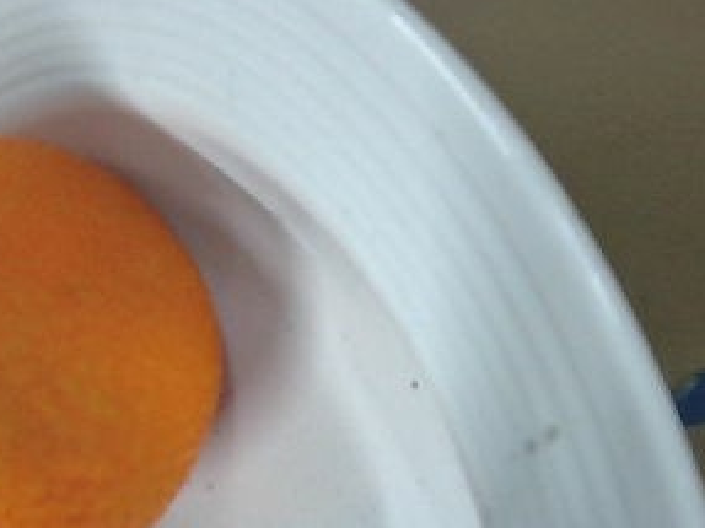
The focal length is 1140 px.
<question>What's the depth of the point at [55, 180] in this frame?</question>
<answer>Approximately 16.1 centimeters.</answer>
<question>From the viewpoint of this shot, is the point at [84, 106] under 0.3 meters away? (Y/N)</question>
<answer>Y</answer>
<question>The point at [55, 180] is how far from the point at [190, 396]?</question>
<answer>~3.6 centimeters</answer>
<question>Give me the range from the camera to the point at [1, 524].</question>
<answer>Its depth is about 14.3 centimeters.</answer>
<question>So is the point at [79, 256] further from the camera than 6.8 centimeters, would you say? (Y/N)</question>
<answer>Y</answer>
